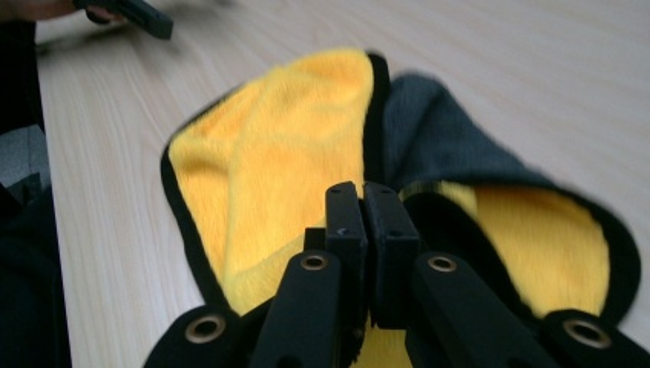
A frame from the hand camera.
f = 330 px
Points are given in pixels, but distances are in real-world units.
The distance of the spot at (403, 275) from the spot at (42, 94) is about 15.3 inches.
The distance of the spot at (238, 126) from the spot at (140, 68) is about 6.4 inches.
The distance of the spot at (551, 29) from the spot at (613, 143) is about 4.6 inches.
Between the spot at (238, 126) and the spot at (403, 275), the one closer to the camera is the spot at (403, 275).
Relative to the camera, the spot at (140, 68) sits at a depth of 12.3 inches.
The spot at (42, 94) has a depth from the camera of 12.4 inches.
